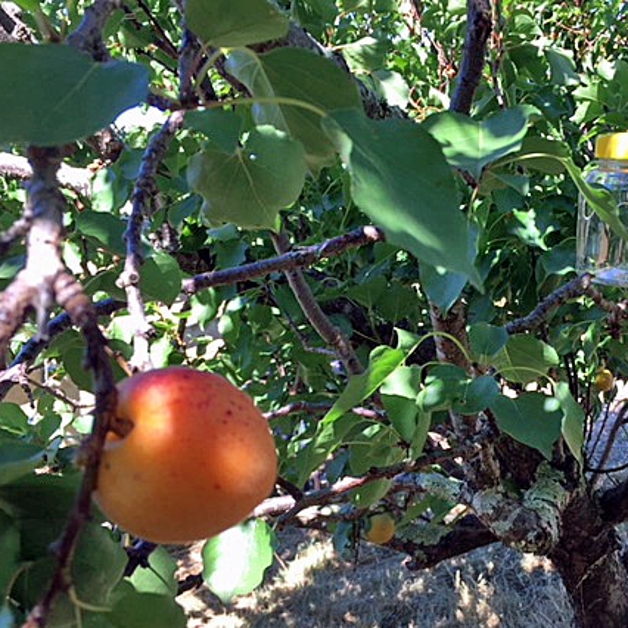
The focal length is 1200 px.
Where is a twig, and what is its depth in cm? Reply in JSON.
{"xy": [133, 235], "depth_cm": 40.7}
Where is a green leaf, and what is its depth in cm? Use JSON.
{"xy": [406, 189], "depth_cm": 36.3}
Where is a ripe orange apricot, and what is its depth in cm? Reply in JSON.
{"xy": [185, 457], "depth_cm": 35.0}
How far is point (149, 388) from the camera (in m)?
0.352
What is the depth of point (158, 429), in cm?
34.6
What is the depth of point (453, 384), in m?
0.664
